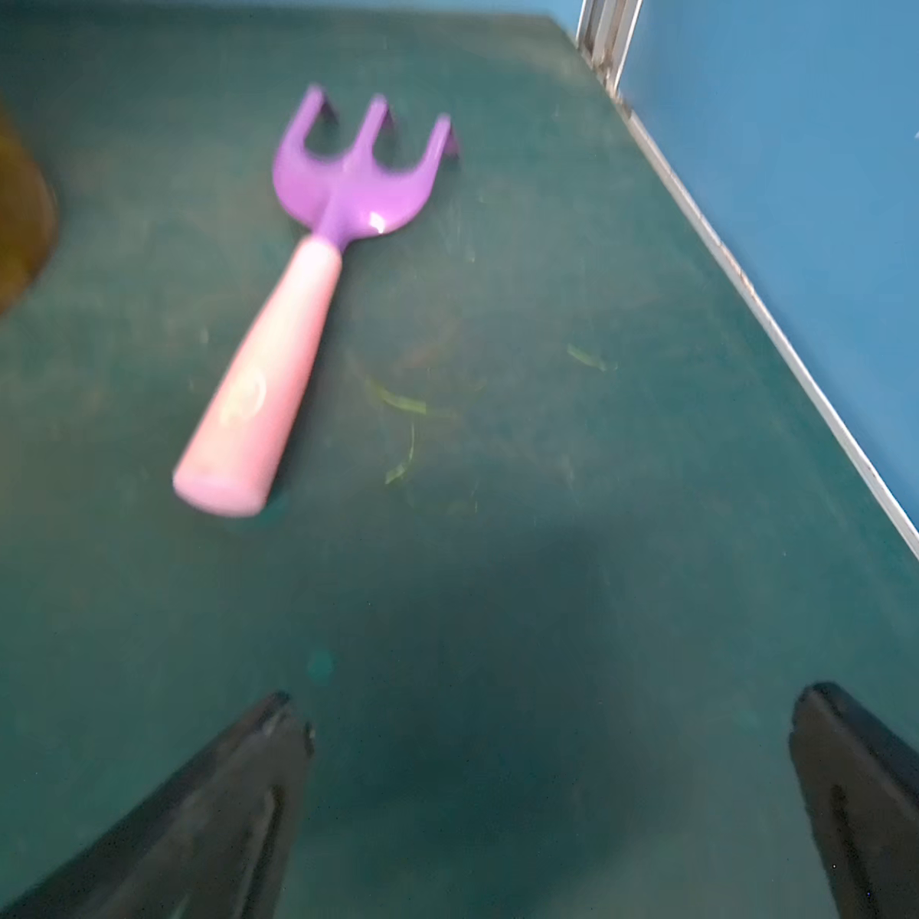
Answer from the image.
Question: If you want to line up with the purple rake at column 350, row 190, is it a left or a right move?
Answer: left

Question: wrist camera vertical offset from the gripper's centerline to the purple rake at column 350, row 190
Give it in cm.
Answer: up 7.7

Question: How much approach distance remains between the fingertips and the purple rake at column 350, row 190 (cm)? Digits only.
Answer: 19.9

